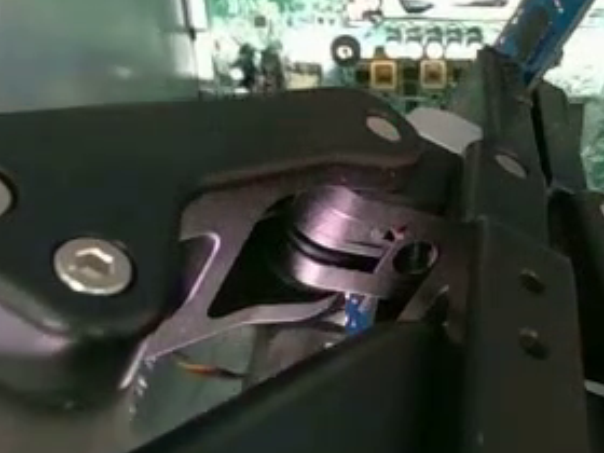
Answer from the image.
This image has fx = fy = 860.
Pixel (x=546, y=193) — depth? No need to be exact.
About 13 centimetres from the camera.

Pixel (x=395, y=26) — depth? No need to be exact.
About 30 centimetres from the camera.

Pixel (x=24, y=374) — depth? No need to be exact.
About 8 centimetres from the camera.

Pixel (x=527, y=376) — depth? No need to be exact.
About 8 centimetres from the camera.

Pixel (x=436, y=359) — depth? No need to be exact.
About 9 centimetres from the camera.

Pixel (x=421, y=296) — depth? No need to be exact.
About 11 centimetres from the camera.

